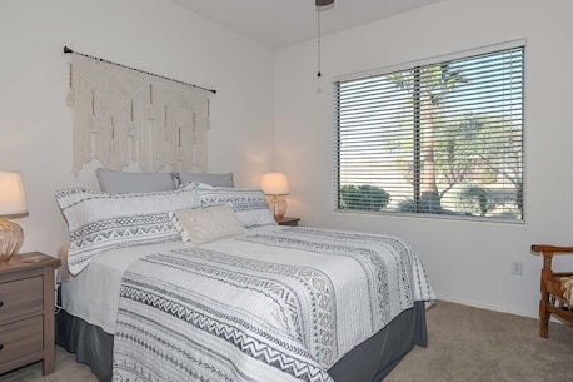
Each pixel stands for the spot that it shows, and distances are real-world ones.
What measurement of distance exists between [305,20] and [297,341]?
10.6 feet

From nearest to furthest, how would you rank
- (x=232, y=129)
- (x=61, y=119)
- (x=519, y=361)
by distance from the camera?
(x=519, y=361)
(x=61, y=119)
(x=232, y=129)

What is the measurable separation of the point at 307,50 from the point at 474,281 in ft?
9.97

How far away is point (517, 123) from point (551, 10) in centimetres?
89

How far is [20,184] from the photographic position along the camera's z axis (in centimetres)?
213

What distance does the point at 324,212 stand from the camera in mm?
4076

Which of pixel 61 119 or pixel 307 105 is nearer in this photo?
pixel 61 119

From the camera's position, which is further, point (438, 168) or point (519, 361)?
point (438, 168)

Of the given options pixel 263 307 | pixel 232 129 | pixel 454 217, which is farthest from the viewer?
pixel 232 129

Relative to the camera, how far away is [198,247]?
2.24 m

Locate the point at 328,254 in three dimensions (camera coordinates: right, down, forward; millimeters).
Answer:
(239, 352, 1969)

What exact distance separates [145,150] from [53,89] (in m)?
0.78

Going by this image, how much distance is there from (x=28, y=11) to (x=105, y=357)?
227cm

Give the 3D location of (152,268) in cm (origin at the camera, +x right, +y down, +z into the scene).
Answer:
(-66, 38, 182)

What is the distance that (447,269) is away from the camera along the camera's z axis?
323 cm

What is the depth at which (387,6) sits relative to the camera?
3253 millimetres

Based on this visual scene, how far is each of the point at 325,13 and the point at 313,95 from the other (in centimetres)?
93

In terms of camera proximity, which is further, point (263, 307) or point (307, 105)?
point (307, 105)

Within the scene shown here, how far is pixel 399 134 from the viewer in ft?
11.6

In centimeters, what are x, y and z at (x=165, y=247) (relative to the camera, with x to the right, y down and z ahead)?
(-73, 34, 225)

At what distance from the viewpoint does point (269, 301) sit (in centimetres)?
140

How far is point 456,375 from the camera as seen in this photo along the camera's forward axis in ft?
6.71

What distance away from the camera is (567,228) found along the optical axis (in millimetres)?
2621
